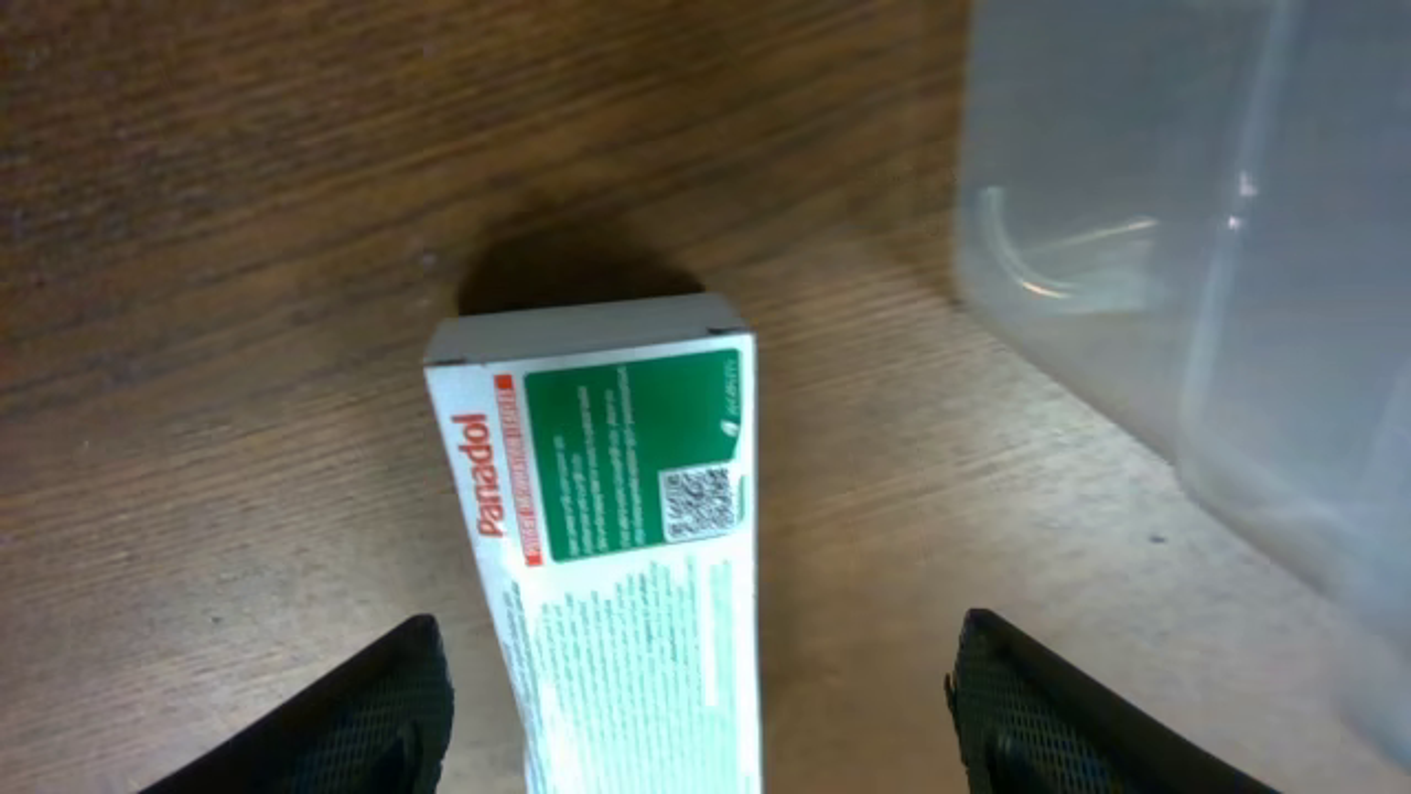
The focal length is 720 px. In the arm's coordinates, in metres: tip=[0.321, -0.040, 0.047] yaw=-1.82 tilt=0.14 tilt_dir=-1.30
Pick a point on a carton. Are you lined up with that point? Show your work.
Carton: pixel (695, 728)
Going straight down, the gripper lands at: (683, 539)
Offset right in the picture ≈ 0.003 m
Offset up in the picture ≈ -0.046 m
Picture right, in the arm's axes = (cos(yaw), sin(yaw)) = (cos(-1.82), sin(-1.82)) = (-0.247, -0.969)
Picture up, in the arm's axes = (-sin(yaw), cos(yaw)) = (0.969, -0.247)
Move = offset right × picture right + offset up × picture up = 0.003 × (-0.247, -0.969) + (-0.046) × (0.969, -0.247) = (-0.045, 0.008) m
Goal = tip + move = (0.321, -0.040) + (-0.045, 0.008) = (0.276, -0.032) m
Distance to move = √((-0.045)² + 0.008²) = 0.046 m
Lined up (within 0.02 m)? 0.046 ≥ 0.02, so no
